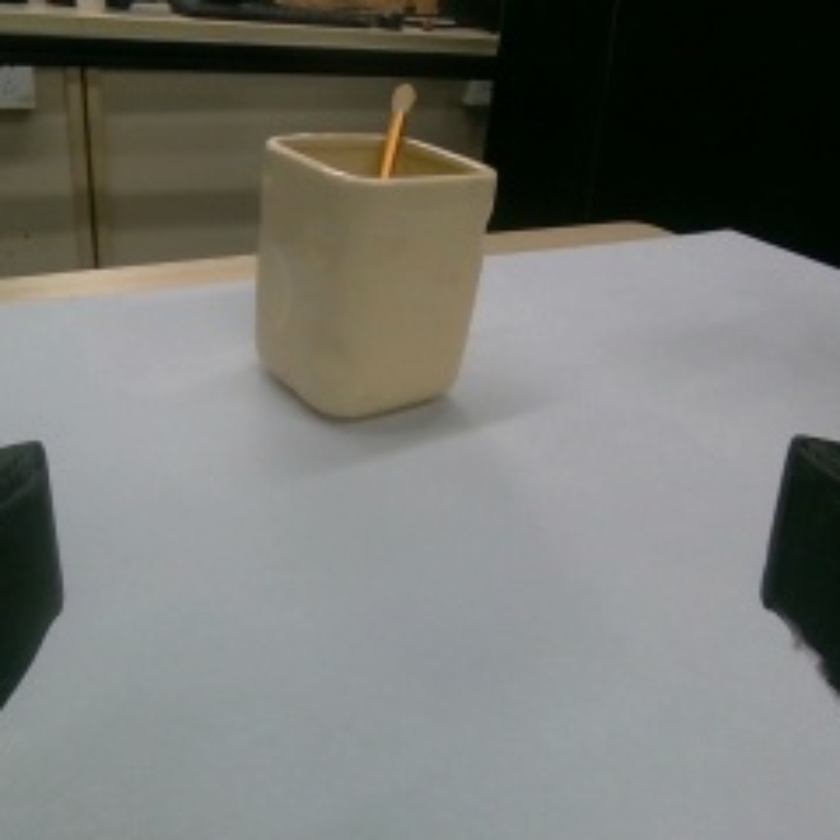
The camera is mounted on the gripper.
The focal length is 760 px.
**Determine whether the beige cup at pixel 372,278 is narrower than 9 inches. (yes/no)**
yes

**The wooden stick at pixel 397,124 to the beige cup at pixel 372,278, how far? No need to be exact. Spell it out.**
four inches

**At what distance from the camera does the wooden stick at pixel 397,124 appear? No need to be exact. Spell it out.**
fourteen inches

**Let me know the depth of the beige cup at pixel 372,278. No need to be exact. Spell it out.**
twelve inches

